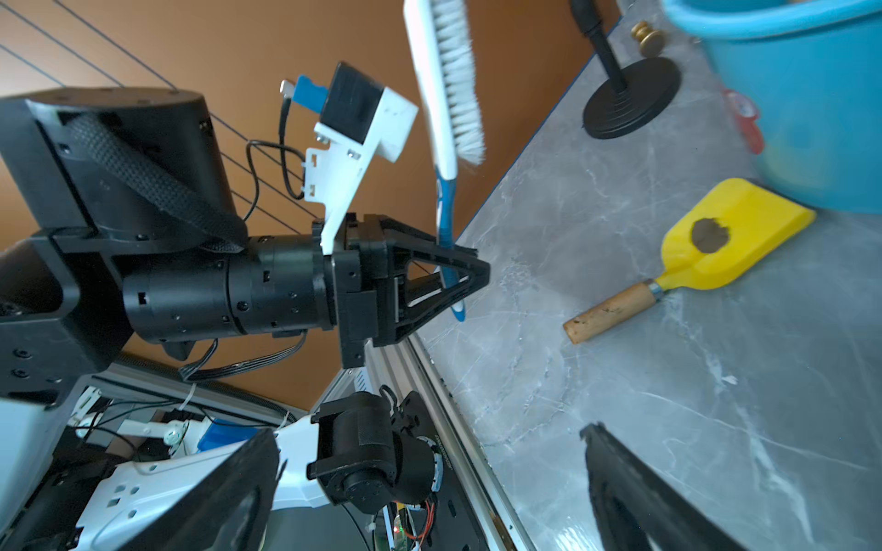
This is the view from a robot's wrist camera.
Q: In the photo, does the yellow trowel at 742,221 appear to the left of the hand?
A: no
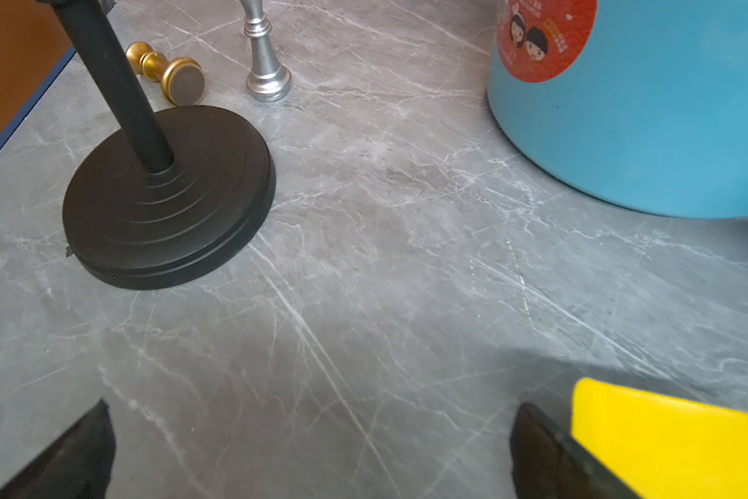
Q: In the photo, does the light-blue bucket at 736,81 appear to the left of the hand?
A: no
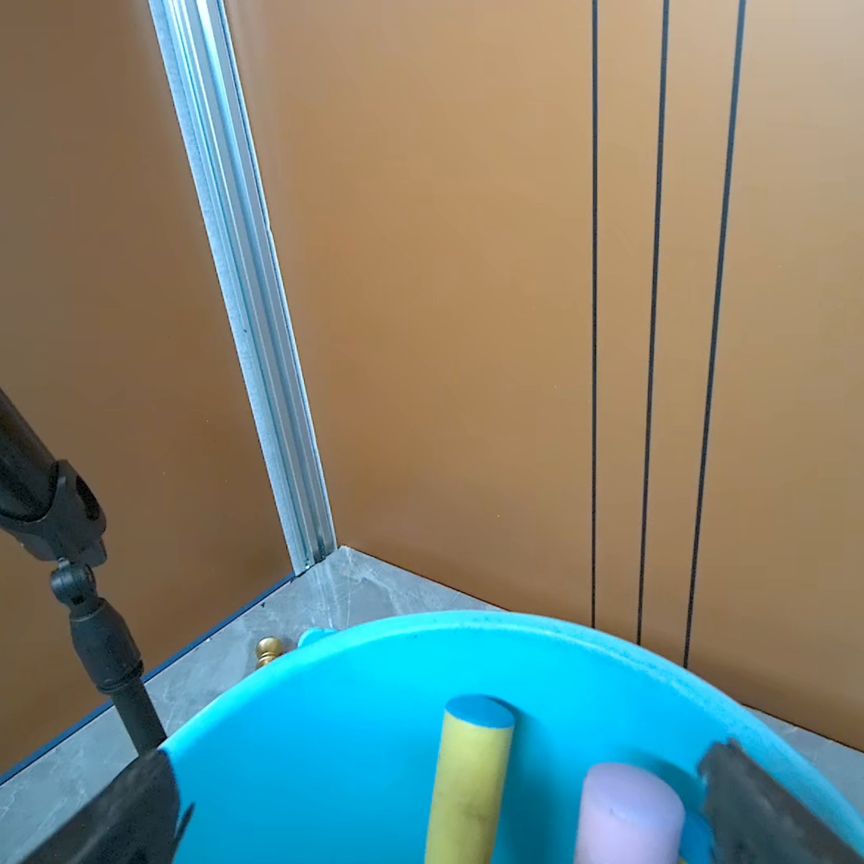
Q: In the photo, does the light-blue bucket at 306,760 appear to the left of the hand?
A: yes
